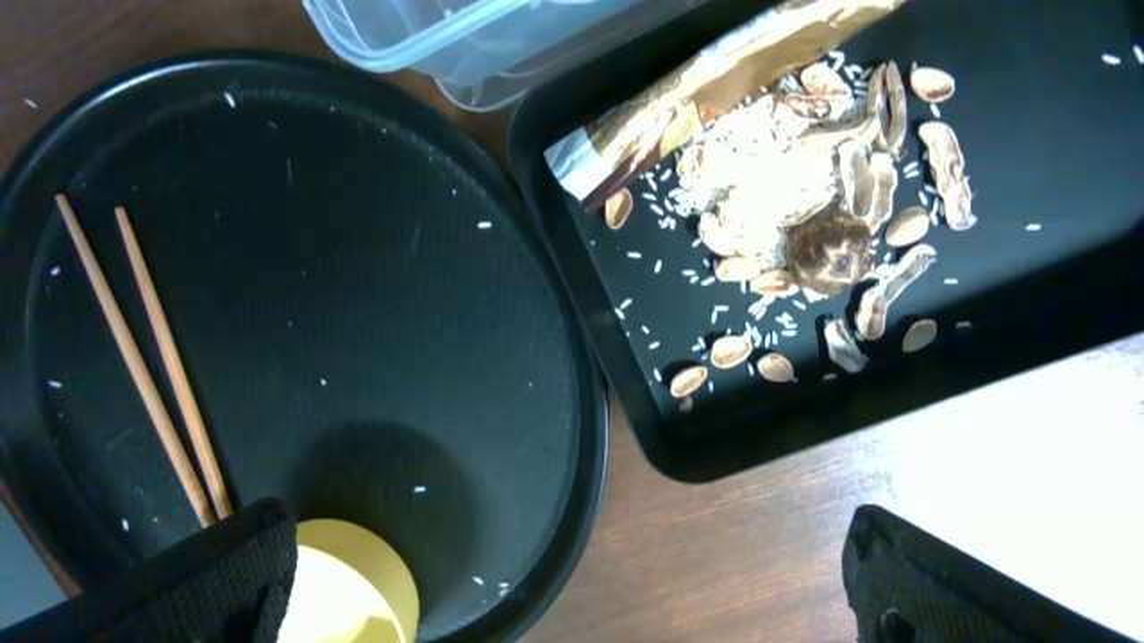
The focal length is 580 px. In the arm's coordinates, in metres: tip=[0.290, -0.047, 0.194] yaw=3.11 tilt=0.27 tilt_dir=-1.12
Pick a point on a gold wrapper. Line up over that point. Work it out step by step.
Gold wrapper: pixel (717, 90)
Spot straight below the gripper: (620, 318)
Gap right in the image ≈ 0.039 m
Gap up in the image ≈ 0.102 m
Image right, in the arm's axes = (cos(yaw), sin(yaw)) = (cos(3.11), sin(3.11)) = (-1.000, 0.032)
Image up, in the arm's axes = (-sin(yaw), cos(yaw)) = (-0.032, -1.000)
Move = gap right × image right + gap up × image up = 0.039 × (-1.000, 0.032) + 0.102 × (-0.032, -1.000) = (-0.042, -0.101) m
Target = tip + move = (0.290, -0.047) + (-0.042, -0.101) = (0.248, -0.148) m
Length of the move = √((-0.042)² + (-0.101)²) = 0.109 m
Lined up already (within 0.02 m)? 0.109 ≥ 0.02, so no
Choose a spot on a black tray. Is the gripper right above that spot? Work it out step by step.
Black tray: pixel (1001, 322)
Spot straight below the gripper: (620, 318)
Gap right in the image ≈ 0.174 m
Gap up in the image ≈ 0.004 m
Image right, in the arm's axes = (cos(yaw), sin(yaw)) = (cos(3.11), sin(3.11)) = (-1.000, 0.032)
Image up, in the arm's axes = (-sin(yaw), cos(yaw)) = (-0.032, -1.000)
Move = gap right × image right + gap up × image up = 0.174 × (-1.000, 0.032) + 0.004 × (-0.032, -1.000) = (-0.174, 0.002) m
Target = tip + move = (0.290, -0.047) + (-0.174, 0.002) = (0.116, -0.045) m
Length of the move = √((-0.174)² + 0.002²) = 0.174 m
Lined up (within 0.02 m)? 0.174 ≥ 0.02, so no
